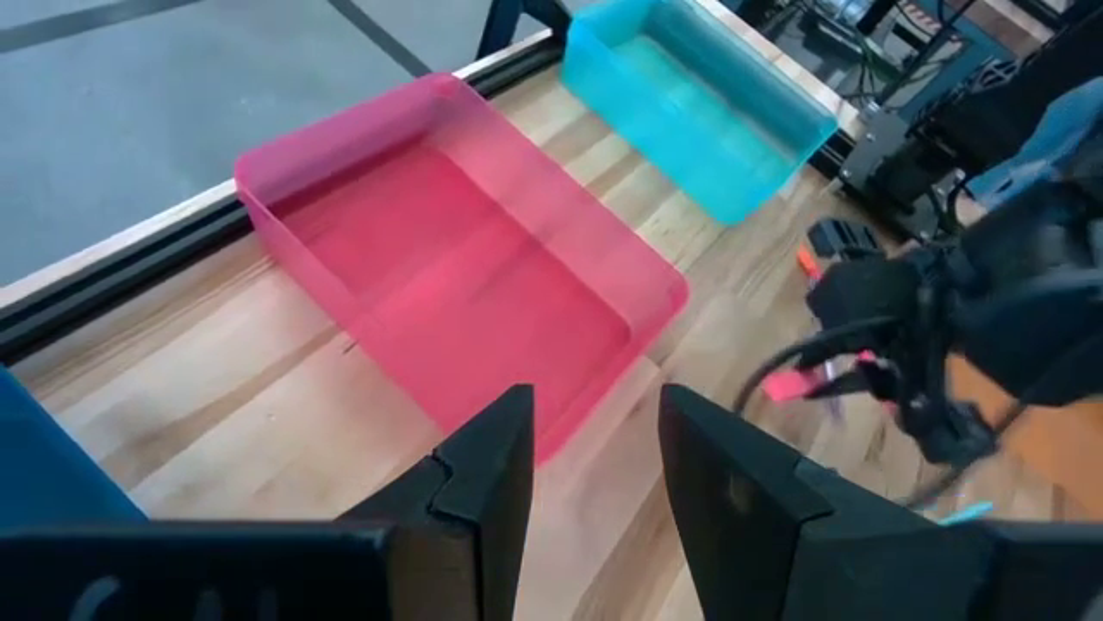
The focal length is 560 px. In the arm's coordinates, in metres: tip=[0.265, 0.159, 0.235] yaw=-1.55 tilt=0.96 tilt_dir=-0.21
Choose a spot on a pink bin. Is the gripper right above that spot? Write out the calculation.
Pink bin: at (488, 282)
Spot straight below the gripper: (433, 584)
Offset right in the image: about 0.016 m
Offset up in the image: about 0.206 m
Image right, in the arm's axes = (cos(yaw), sin(yaw)) = (cos(-1.55), sin(-1.55)) = (0.021, -1.000)
Image up, in the arm's axes = (-sin(yaw), cos(yaw)) = (1.000, 0.021)
Move = offset right * image right + offset up * image up = 0.016 * (0.021, -1.000) + 0.206 * (1.000, 0.021) = (0.206, -0.012) m
Target = tip + move = (0.265, 0.159) + (0.206, -0.012) = (0.471, 0.147) m
Distance to move = sqrt(0.206^2 + (-0.012)^2) = 0.206 m
Lined up (within 0.02 m)? 0.206 >= 0.02, so no
